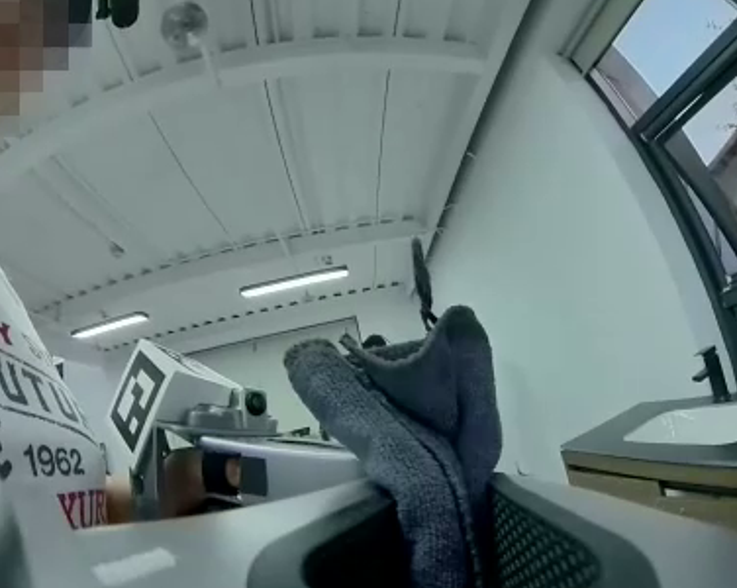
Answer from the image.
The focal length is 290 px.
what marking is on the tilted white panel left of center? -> It has a black and white square fiducial-style pattern.
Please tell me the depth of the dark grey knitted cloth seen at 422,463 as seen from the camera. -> ~0.08 meters
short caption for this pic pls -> Gripper holding grey fabric in a white room
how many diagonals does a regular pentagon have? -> A regular pentagon has five diagonals.
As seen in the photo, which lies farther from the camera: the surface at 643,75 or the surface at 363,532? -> the surface at 643,75
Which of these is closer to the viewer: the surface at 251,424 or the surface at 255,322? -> the surface at 251,424
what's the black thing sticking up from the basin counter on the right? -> a faucet
